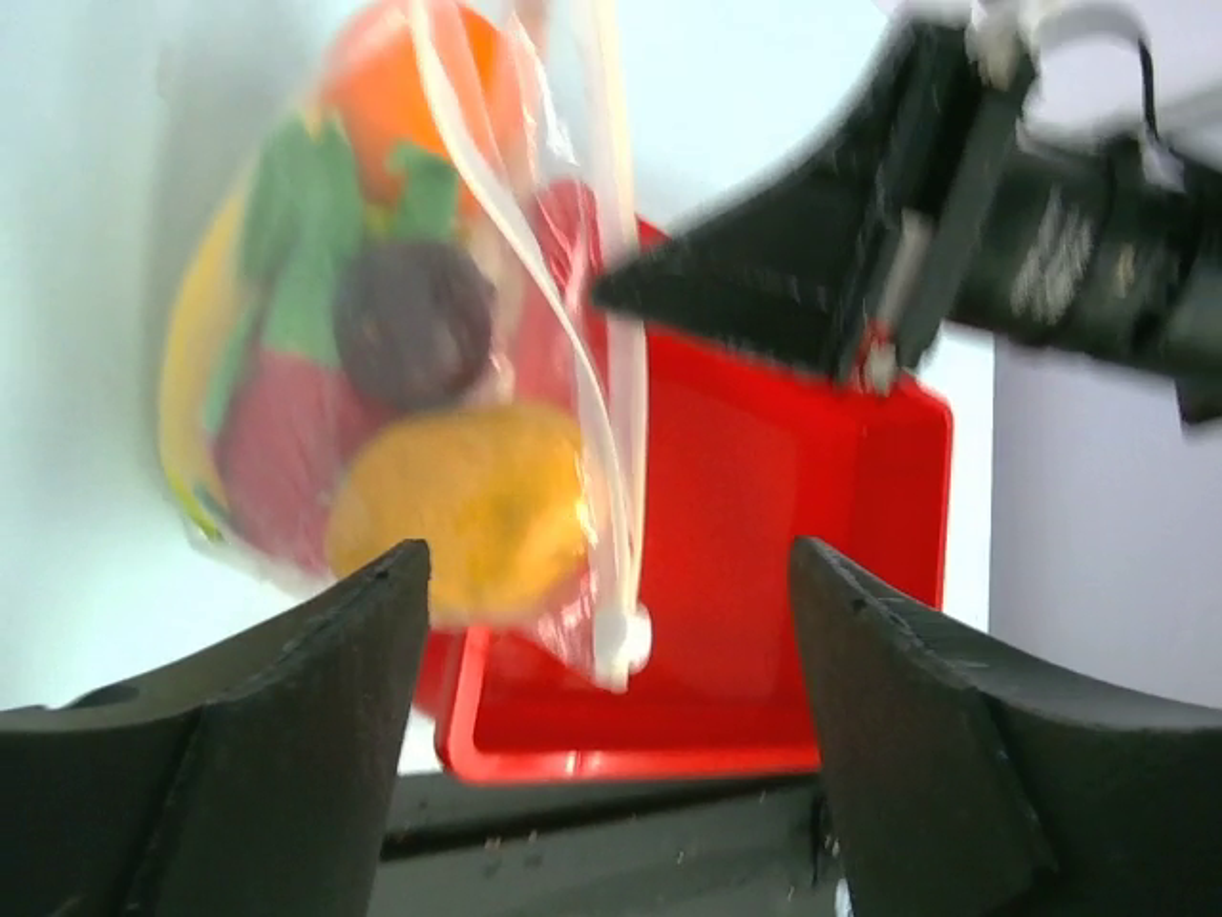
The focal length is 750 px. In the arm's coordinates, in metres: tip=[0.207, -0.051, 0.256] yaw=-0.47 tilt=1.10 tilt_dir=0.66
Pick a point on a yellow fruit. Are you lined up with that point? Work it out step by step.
Yellow fruit: pixel (482, 482)
Going straight down, the gripper lands at: (261, 530)
Gap right in the image ≈ 0.014 m
Gap up in the image ≈ 0.017 m
Image right, in the arm's axes = (cos(yaw), sin(yaw)) = (cos(-0.47), sin(-0.47)) = (0.892, -0.453)
Image up, in the arm's axes = (-sin(yaw), cos(yaw)) = (0.453, 0.892)
Move = gap right × image right + gap up × image up = 0.014 × (0.892, -0.453) + 0.017 × (0.453, 0.892) = (0.020, 0.009) m
New position = tip + move = (0.207, -0.051) + (0.020, 0.009) = (0.227, -0.042) m
Distance to move = √(0.020² + 0.009²) = 0.022 m
Lined up (within 0.02 m)? 0.022 ≥ 0.02, so no
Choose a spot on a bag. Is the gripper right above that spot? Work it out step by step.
Bag: pixel (396, 367)
Going straight down, the gripper lands at: (261, 530)
Gap right in the image ≈ -0.001 m
Gap up in the image ≈ 0.052 m
Image right, in the arm's axes = (cos(yaw), sin(yaw)) = (cos(-0.47), sin(-0.47)) = (0.892, -0.453)
Image up, in the arm's axes = (-sin(yaw), cos(yaw)) = (0.453, 0.892)
Move = gap right × image right + gap up × image up = -0.001 × (0.892, -0.453) + 0.052 × (0.453, 0.892) = (0.023, 0.047) m
New position = tip + move = (0.207, -0.051) + (0.023, 0.047) = (0.230, -0.004) m
Distance to move = √(0.023² + 0.047²) = 0.052 m
Lined up (within 0.02 m)? 0.052 ≥ 0.02, so no
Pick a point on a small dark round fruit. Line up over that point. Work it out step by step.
Small dark round fruit: pixel (413, 304)
Going straight down, the gripper lands at: (261, 530)
Gap right in the image ≈ 0.001 m
Gap up in the image ≈ 0.071 m
Image right, in the arm's axes = (cos(yaw), sin(yaw)) = (cos(-0.47), sin(-0.47)) = (0.892, -0.453)
Image up, in the arm's axes = (-sin(yaw), cos(yaw)) = (0.453, 0.892)
Move = gap right × image right + gap up × image up = 0.001 × (0.892, -0.453) + 0.071 × (0.453, 0.892) = (0.033, 0.063) m
New position = tip + move = (0.207, -0.051) + (0.033, 0.063) = (0.240, 0.012) m
Distance to move = √(0.033² + 0.063²) = 0.071 m
Lined up before moving (within 0.02 m)? 0.071 ≥ 0.02, so no
